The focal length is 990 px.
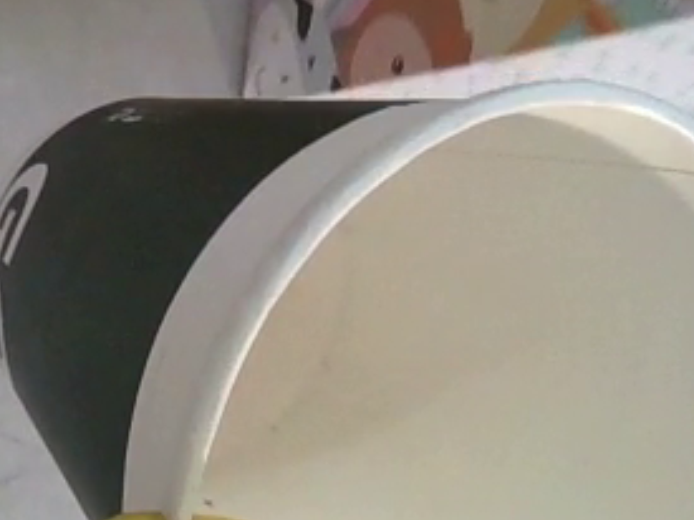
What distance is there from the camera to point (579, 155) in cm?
13.0

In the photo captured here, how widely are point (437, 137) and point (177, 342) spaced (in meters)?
0.031

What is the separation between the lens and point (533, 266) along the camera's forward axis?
0.498ft

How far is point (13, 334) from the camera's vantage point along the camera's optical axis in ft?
0.472

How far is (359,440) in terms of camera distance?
175 millimetres

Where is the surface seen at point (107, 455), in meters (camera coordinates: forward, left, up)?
(0.106, 0.026, -0.021)

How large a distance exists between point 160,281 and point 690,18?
0.568ft

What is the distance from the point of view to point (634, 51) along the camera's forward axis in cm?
26.2

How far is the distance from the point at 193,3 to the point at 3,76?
0.080 meters

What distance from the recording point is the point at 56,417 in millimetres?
124

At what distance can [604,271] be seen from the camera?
14.5cm

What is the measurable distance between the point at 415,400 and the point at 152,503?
86 mm

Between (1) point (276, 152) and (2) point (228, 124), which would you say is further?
(2) point (228, 124)

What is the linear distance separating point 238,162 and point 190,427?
3.6cm

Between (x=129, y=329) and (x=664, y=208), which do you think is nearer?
(x=129, y=329)

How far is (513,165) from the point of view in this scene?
0.461 feet

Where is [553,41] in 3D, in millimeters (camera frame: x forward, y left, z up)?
(264, -52, 56)

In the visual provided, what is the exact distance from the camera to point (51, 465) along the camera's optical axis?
1.068 ft

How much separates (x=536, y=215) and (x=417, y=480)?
0.049m

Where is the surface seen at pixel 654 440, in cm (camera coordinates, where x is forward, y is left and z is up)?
(14.6, -4.1, -2.4)
